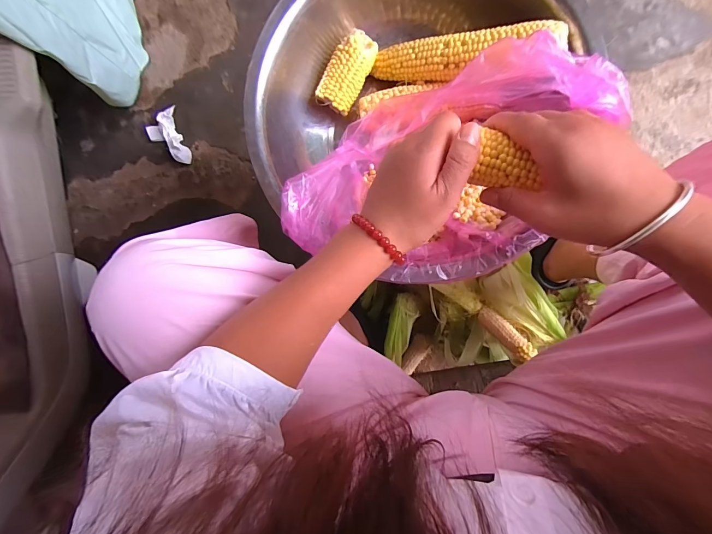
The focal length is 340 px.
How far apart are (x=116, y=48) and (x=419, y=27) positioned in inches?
21.19

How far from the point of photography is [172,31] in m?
0.74

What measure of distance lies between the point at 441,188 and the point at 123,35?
2.292ft

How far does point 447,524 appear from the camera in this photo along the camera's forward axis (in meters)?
0.18

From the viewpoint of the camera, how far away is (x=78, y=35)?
525mm

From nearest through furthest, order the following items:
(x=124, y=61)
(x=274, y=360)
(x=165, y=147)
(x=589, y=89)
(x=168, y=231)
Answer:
(x=274, y=360), (x=589, y=89), (x=168, y=231), (x=124, y=61), (x=165, y=147)

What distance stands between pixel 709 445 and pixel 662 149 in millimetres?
620

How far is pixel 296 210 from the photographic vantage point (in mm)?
323

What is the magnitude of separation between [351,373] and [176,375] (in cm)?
17.8

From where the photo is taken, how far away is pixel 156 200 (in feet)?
2.46

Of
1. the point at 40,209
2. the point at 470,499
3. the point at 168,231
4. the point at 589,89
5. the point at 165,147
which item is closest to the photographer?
the point at 470,499

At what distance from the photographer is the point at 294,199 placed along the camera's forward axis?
0.32 meters

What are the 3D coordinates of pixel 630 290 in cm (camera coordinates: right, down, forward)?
(27.6, 2.3, 33.8)

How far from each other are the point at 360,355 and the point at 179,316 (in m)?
0.19

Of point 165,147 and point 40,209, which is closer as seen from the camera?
point 40,209

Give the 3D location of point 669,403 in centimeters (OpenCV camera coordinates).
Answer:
(24.9, 10.8, 26.8)

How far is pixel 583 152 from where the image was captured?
0.682 ft

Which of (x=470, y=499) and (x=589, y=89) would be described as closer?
(x=470, y=499)

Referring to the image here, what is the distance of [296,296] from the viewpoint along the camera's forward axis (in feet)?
0.85

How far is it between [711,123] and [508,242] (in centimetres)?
65.6

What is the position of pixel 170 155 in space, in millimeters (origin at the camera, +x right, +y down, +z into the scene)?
(-396, -238, 717)

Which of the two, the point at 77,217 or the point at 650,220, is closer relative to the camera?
the point at 650,220

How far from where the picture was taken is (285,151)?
0.38m
